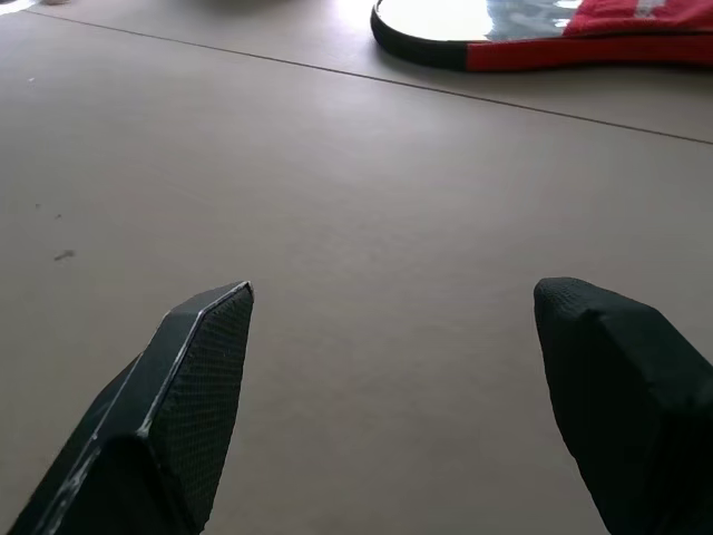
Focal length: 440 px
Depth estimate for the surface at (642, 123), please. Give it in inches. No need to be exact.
8 in
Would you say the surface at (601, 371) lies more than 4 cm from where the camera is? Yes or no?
yes
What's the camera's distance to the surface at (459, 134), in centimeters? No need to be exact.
23 cm
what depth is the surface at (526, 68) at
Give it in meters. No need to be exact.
0.27 m
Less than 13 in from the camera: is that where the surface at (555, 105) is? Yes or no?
yes
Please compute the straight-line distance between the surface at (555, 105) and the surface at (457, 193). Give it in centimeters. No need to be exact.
10 cm
